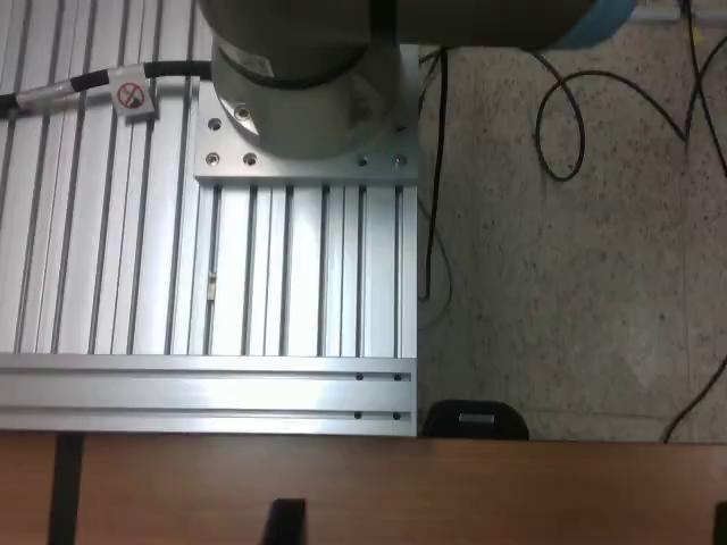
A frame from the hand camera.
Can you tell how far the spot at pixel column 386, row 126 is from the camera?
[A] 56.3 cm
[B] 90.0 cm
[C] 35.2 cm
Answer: [A]
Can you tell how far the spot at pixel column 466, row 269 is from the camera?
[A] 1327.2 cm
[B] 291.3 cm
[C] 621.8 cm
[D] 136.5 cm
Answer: [D]
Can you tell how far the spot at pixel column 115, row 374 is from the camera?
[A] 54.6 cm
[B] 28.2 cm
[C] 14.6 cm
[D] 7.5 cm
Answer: [A]
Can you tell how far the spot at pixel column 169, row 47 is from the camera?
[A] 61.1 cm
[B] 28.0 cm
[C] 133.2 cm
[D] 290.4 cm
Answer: [A]
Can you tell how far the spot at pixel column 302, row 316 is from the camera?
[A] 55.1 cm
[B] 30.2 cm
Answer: [A]
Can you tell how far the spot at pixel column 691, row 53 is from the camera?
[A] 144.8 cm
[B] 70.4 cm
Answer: [A]
